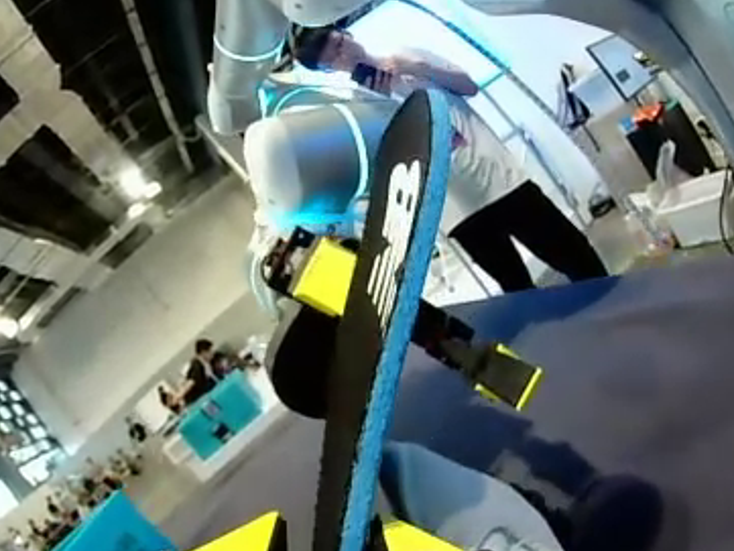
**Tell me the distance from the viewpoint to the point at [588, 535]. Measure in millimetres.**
161mm

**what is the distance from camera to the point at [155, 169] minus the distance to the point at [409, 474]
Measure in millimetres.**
6238mm

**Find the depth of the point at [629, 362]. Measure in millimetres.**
259mm

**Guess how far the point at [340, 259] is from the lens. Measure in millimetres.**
172mm

